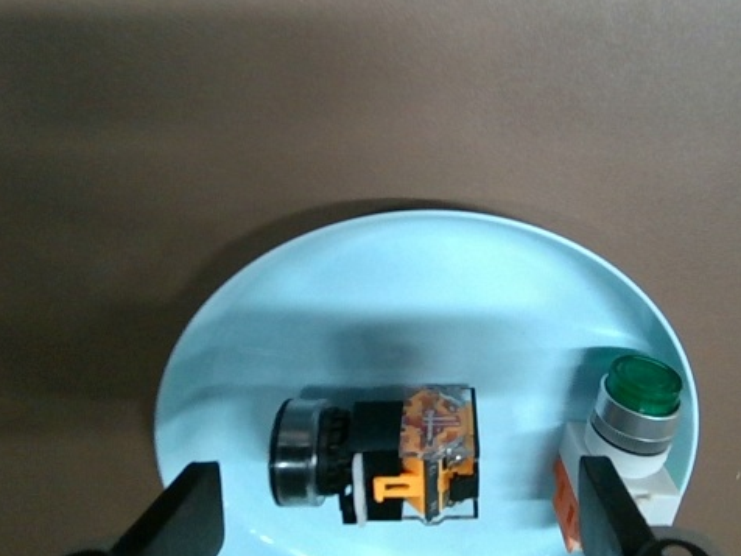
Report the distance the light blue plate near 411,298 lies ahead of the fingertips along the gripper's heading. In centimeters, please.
approx. 4.0 cm

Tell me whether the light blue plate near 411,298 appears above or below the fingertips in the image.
above

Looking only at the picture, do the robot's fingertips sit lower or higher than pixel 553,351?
lower

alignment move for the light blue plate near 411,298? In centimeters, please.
right by 0.0 cm, up by 4.1 cm

